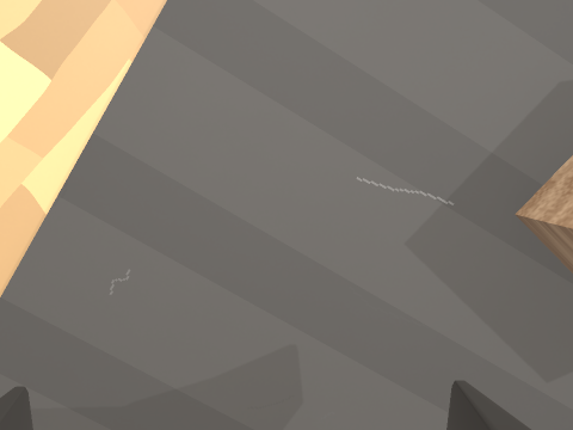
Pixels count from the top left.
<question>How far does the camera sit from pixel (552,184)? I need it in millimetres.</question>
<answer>151 millimetres.</answer>
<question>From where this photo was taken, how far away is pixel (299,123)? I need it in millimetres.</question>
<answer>146 millimetres.</answer>
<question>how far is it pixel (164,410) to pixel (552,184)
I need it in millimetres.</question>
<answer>119 millimetres.</answer>
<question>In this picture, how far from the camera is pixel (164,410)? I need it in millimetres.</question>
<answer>151 millimetres.</answer>
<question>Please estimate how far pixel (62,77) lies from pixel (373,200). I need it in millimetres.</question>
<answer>85 millimetres.</answer>
